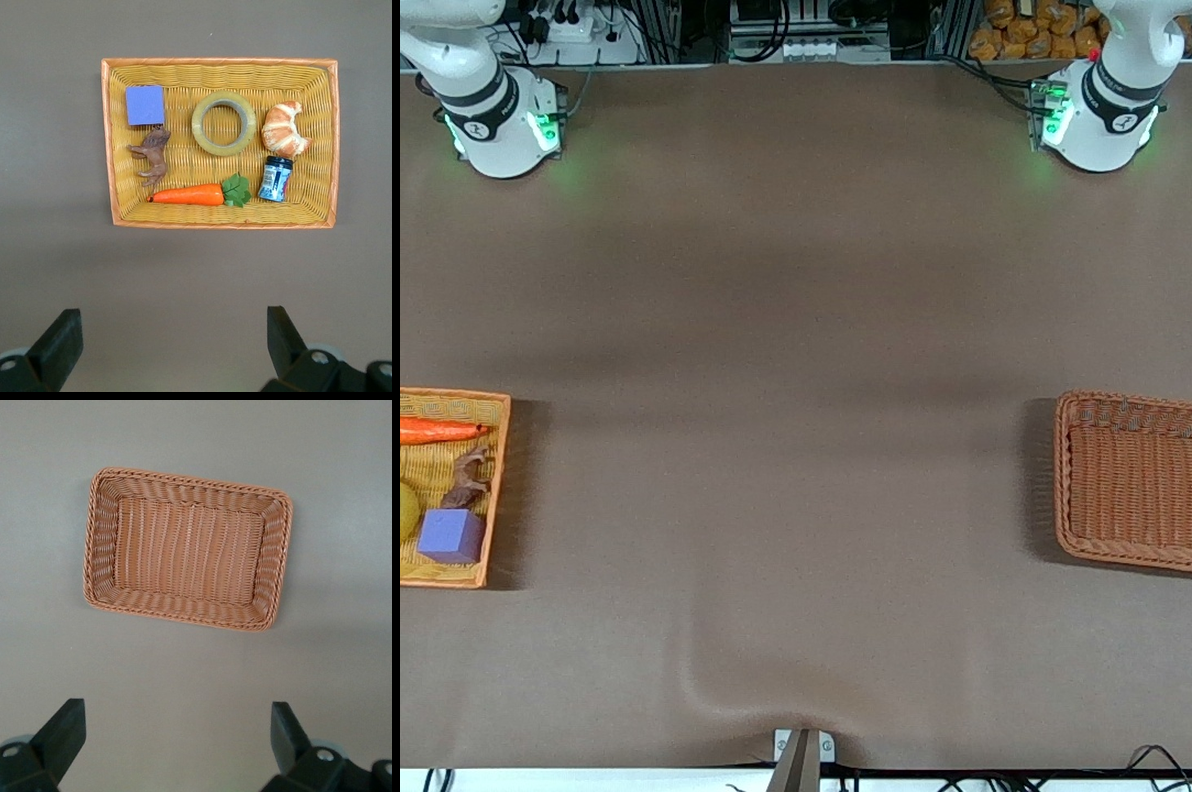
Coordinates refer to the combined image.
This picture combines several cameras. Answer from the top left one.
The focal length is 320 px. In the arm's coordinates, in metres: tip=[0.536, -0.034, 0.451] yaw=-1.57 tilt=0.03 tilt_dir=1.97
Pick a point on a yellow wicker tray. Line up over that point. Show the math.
Yellow wicker tray: pixel (118, 164)
Spot straight below the gripper: (194, 200)
Gap right in the picture ~ -0.131 m
Gap up in the picture ~ 0.068 m
Picture right, in the arm's axes = (cos(yaw), sin(yaw)) = (cos(-1.57), sin(-1.57)) = (0.001, -1.000)
Picture up, in the arm's axes = (-sin(yaw), cos(yaw)) = (1.000, 0.001)
Move = gap right * picture right + gap up * picture up = -0.131 * (0.001, -1.000) + 0.068 * (1.000, 0.001) = (0.068, 0.131) m
Goal = tip + move = (0.536, -0.034) + (0.068, 0.131) = (0.604, 0.097) m
Length of the move = sqrt(0.068**2 + 0.131**2) = 0.148 m
Lined up before the move (within 0.02 m)? 0.148 >= 0.02, so no
